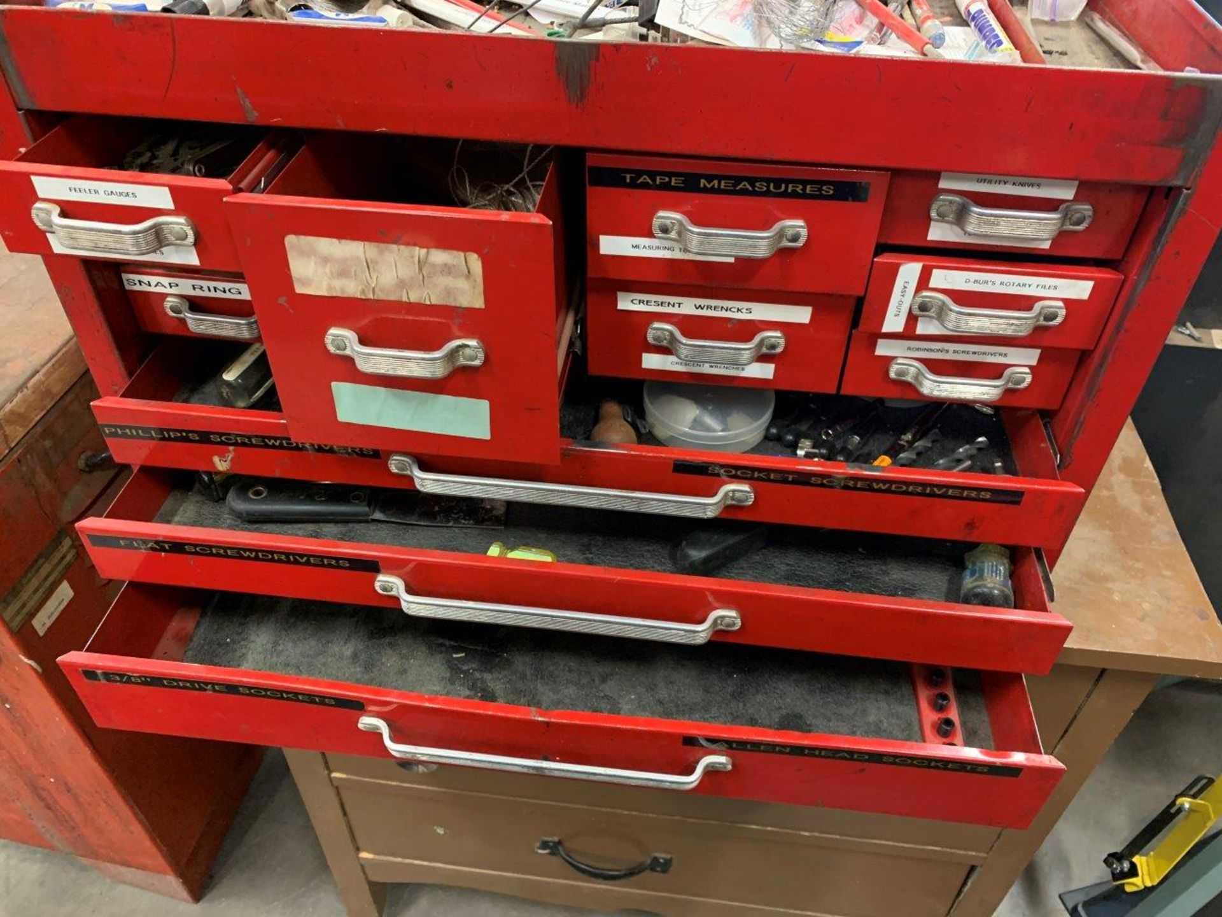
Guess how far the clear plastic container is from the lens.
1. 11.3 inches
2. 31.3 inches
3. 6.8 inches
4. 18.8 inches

2

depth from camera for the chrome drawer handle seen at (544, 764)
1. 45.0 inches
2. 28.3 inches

2

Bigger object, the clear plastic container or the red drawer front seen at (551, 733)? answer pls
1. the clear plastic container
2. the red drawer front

2

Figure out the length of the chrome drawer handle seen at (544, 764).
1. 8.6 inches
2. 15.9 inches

1

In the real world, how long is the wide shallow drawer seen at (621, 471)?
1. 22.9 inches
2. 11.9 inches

1

